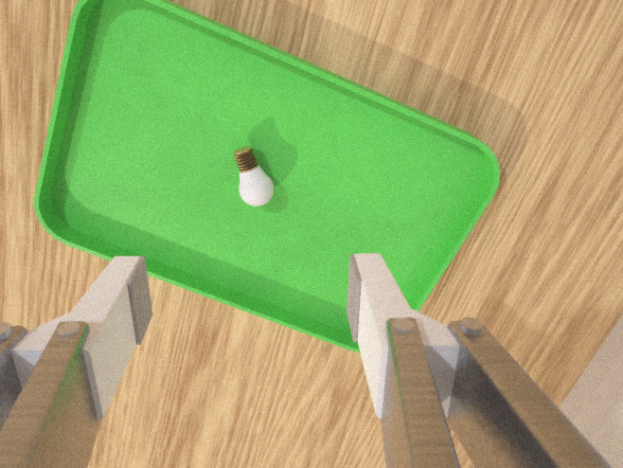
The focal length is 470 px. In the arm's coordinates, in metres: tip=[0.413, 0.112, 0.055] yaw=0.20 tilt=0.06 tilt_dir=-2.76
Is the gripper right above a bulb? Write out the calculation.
Bulb: at (252, 178)
Where the gripper would land: (278, 148)
Gap right in the picture ~ -0.014 m
Gap up in the picture ~ -0.013 m
Picture right, in the arm's axes = (cos(yaw), sin(yaw)) = (cos(0.20), sin(0.20)) = (0.980, 0.199)
Picture up, in the arm's axes = (-sin(yaw), cos(yaw)) = (-0.199, 0.980)
Move = gap right * picture right + gap up * picture up = -0.014 * (0.980, 0.199) + (-0.013) * (-0.199, 0.980) = (-0.011, -0.016) m
Goal = tip + move = (0.413, 0.112) + (-0.011, -0.016) = (0.402, 0.096) m
Distance to move = sqrt((-0.011)**2 + (-0.016)**2) = 0.019 m
Lined up (within 0.02 m)? 0.019 < 0.02, so yes
